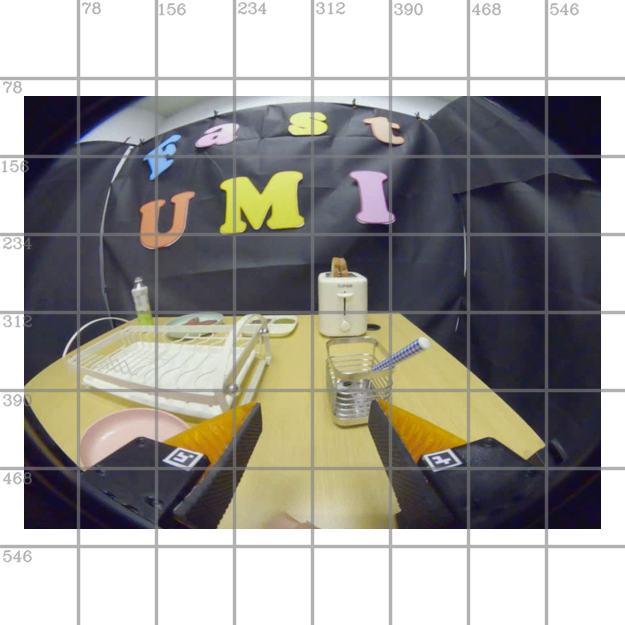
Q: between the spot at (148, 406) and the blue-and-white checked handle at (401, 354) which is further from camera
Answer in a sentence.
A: Ranking the spot at (148, 406) and the blue-and-white checked handle at (401, 354) by depth, the farther comes out as the spot at (148, 406).
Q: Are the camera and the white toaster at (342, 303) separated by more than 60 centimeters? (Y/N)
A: N.
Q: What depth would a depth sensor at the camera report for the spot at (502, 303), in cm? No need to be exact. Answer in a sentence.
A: The distance between the camera and the spot at (502, 303) comes out to 58 centimeters.
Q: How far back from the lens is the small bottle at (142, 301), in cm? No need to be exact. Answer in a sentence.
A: The depth at the small bottle at (142, 301) is 56 centimeters.
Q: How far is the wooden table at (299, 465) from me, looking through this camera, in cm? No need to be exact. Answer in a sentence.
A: From the look of it, the wooden table at (299, 465) is 17 centimeters from the camera.
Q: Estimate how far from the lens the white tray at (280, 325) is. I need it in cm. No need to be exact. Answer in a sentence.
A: The white tray at (280, 325) has a depth from the camera of 63 centimeters.
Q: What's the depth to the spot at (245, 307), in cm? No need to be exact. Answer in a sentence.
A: From where the picture was taken, the spot at (245, 307) is about 86 centimeters away.
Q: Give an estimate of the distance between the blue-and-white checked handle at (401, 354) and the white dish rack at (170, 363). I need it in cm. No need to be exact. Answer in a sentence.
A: The distance of the blue-and-white checked handle at (401, 354) from the white dish rack at (170, 363) is about 44 centimeters.
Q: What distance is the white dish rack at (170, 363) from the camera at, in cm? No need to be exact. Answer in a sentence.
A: The white dish rack at (170, 363) is at a depth of 39 centimeters.
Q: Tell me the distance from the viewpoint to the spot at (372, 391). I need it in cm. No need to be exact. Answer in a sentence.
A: The camera sees the spot at (372, 391) at a depth of 23 centimeters.
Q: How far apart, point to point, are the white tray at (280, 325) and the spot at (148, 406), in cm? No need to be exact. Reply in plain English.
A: Straight-line distance, the white tray at (280, 325) to the spot at (148, 406): 44 centimeters.
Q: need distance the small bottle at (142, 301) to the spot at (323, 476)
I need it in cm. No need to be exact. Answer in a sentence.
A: The real-world distance between the small bottle at (142, 301) and the spot at (323, 476) is approximately 75 centimeters.
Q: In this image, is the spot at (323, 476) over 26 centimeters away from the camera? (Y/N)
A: N.
